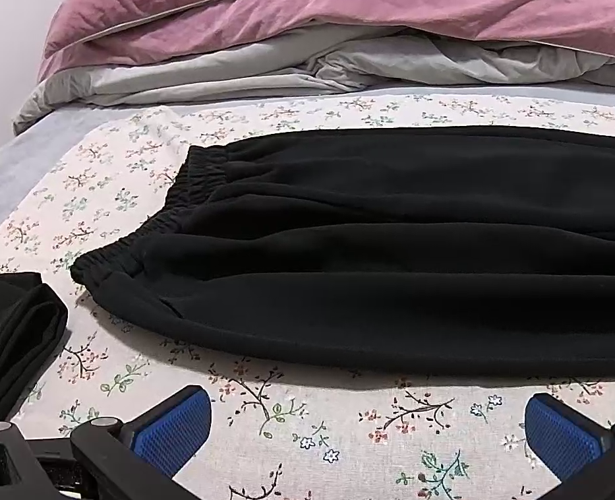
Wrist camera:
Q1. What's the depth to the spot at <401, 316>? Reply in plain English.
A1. About 0.322m from the camera.

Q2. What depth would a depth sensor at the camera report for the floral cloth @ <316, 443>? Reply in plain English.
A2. Its depth is about 0.272m.

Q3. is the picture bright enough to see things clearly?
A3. yes, it's well lit

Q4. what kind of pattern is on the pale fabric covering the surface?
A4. it has little sprigs of flowers and leaves in reds, greens and blues.

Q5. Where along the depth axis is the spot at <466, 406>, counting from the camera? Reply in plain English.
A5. Roughly 0.276m from the viewpoint.

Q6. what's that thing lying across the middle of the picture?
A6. it's a black garment with a gathered, elastic-looking waistband.

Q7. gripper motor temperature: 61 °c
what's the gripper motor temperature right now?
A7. 61 °c

